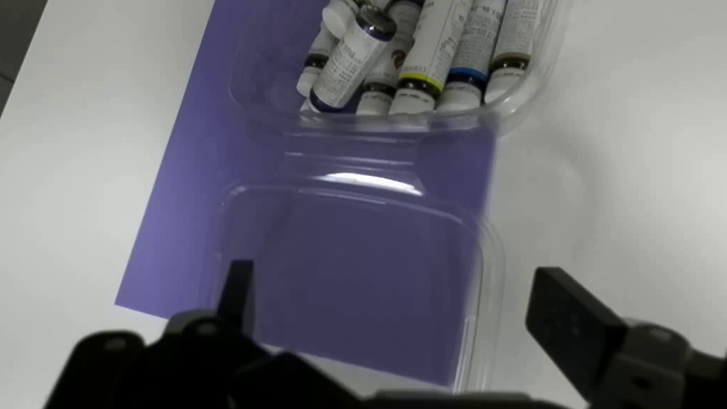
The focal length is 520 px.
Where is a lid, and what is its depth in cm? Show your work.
Location: (375, 277)
Edges: (336, 370), (374, 176)
Span in the image = √((374 − 336)² + (370 − 176)²) = 198 px
True span ≈ 11.5 cm
Distance = focal length × true span ÷ span in the image = 520 × 11.5 ÷ 198 = 30.2 cm
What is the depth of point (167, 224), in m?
0.400
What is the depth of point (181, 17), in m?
0.485
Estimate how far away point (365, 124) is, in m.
0.309
